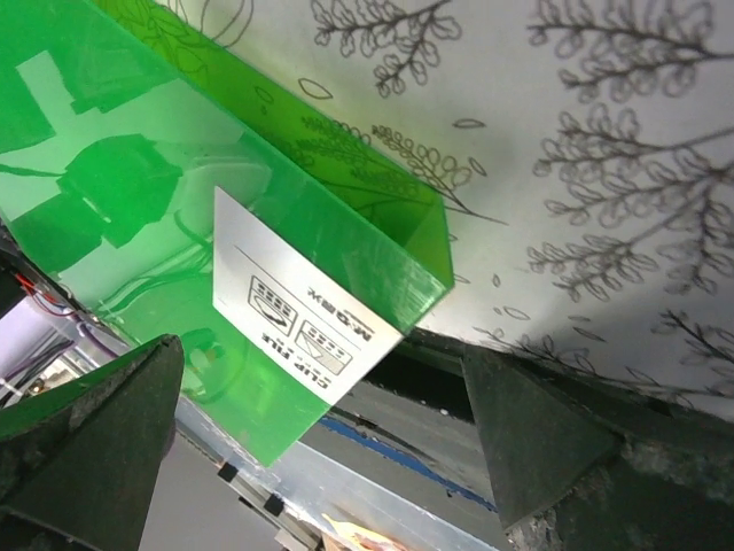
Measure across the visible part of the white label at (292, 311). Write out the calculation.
True size ≈ 5.2 cm
Edges: (214, 248), (367, 371)
Size in the image = sqrt((367 - 214)^2 + (371 - 248)^2) = 196 px
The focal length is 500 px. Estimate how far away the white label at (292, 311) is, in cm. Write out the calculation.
Distance from the camera = focal length * true size / size in the image = 500 * 5.2 / 196 = 13.3 cm
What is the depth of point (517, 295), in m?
0.10
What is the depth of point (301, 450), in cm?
33.0
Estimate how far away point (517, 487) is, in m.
0.11
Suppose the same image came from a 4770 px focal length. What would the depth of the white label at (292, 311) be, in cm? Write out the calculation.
Distance from the camera = focal length * true size / size in the image = 4770 * 5.2 / 196 = 126.6 cm
